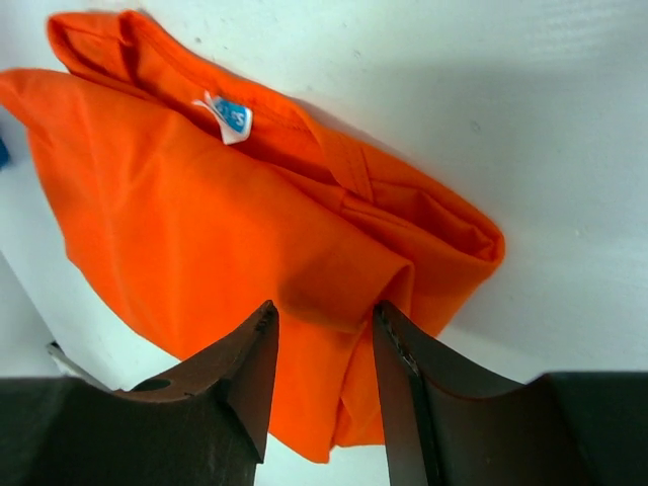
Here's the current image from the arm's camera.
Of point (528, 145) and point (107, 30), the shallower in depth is point (528, 145).
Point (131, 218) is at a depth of 20 centimetres.
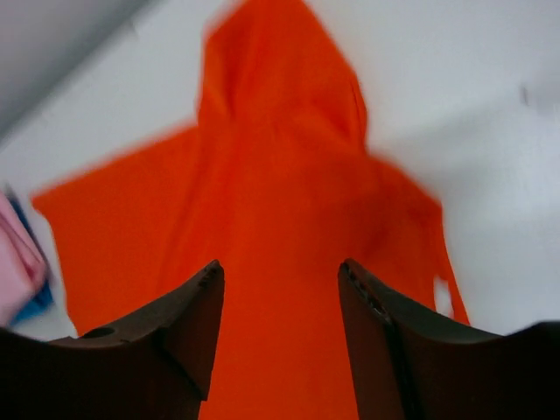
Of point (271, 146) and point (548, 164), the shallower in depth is point (548, 164).
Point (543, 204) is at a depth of 25 centimetres.
